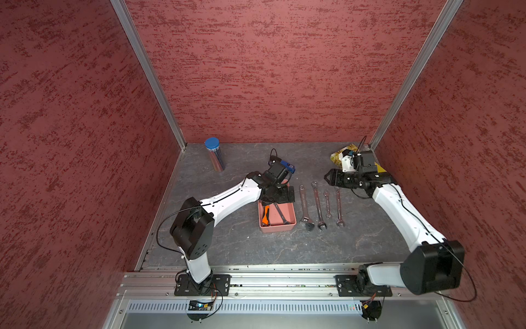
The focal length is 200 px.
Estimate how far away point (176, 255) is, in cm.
82.4
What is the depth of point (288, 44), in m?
0.823
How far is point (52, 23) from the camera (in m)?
0.510
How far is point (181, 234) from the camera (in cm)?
48.3
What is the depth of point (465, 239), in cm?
68.6
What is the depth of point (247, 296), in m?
0.738
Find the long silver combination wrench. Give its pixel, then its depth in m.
(309, 225), 0.913 m
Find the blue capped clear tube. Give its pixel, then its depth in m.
(212, 144), 0.954 m
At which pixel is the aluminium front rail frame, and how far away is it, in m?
(290, 298), 0.735 m
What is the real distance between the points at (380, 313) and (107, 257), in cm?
98.1
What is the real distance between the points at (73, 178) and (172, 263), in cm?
46.8
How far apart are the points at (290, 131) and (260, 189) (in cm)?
67.6
